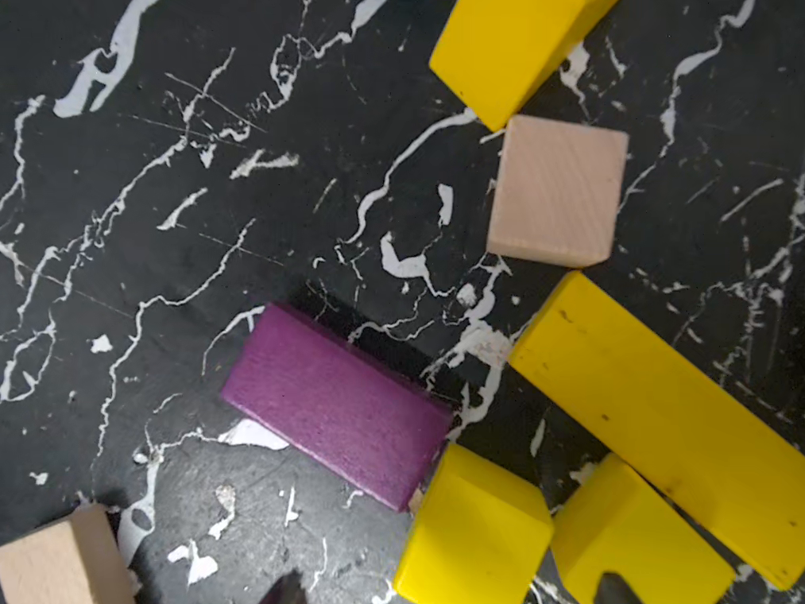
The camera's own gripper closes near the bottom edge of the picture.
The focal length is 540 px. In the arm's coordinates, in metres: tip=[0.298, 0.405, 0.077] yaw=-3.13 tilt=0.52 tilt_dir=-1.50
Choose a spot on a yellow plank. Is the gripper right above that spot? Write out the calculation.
Yellow plank: pixel (483, 528)
Going straight down, the gripper lands at: (459, 535)
Offset right in the picture ≈ 0.005 m
Offset up in the picture ≈ 0.001 m
Picture right, in the arm's axes = (cos(yaw), sin(yaw)) = (cos(-3.13), sin(-3.13)) = (-1.000, -0.012)
Picture up, in the arm's axes = (-sin(yaw), cos(yaw)) = (0.012, -1.000)
Move = offset right × picture right + offset up × picture up = 0.005 × (-1.000, -0.012) + 0.001 × (0.012, -1.000) = (-0.005, -0.001) m
Target = tip + move = (0.298, 0.405) + (-0.005, -0.001) = (0.293, 0.404) m
Distance to move = √((-0.005)² + (-0.001)²) = 0.005 m
Lined up (within 0.02 m)? 0.005 < 0.02, so yes
